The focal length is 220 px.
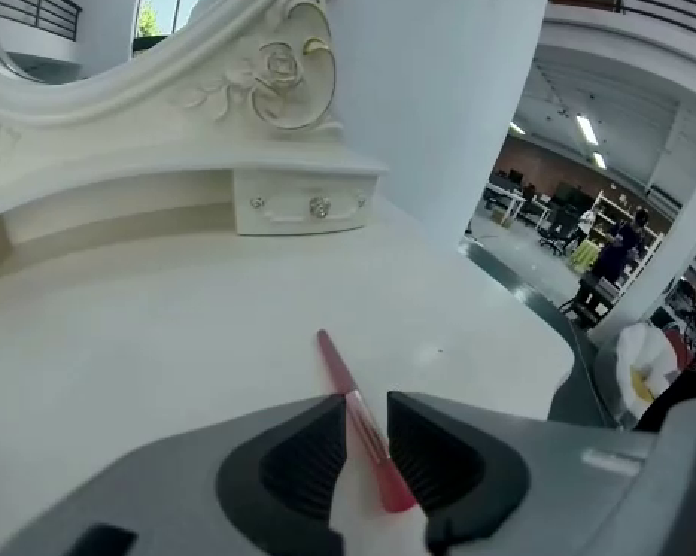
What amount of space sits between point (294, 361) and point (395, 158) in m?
0.454

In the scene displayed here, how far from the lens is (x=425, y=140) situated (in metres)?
0.446

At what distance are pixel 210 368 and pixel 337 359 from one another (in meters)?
0.083

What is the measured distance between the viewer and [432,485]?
6.6 cm

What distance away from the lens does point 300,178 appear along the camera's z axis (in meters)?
0.223

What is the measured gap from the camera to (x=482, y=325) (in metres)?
0.201

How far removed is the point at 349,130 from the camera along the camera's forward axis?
0.365 meters

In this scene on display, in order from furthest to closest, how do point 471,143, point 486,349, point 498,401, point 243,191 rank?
1. point 471,143
2. point 243,191
3. point 486,349
4. point 498,401

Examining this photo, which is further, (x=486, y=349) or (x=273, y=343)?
(x=486, y=349)

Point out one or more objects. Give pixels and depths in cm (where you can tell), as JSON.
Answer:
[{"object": "desk", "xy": [130, 370]}, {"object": "thin red stick", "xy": [334, 361], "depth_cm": 14.3}]

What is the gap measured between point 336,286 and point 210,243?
14.5 centimetres

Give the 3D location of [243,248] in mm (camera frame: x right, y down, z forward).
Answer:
(-111, -32, 227)

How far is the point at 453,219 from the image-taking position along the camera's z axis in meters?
0.669

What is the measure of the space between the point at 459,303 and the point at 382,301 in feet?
0.297

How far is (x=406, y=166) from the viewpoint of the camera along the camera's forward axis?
466 millimetres

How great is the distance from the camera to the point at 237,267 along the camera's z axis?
0.664ft

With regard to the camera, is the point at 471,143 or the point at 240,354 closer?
the point at 240,354

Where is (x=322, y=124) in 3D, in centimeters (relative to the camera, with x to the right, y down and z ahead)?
(-4.0, -23.3, 30.5)
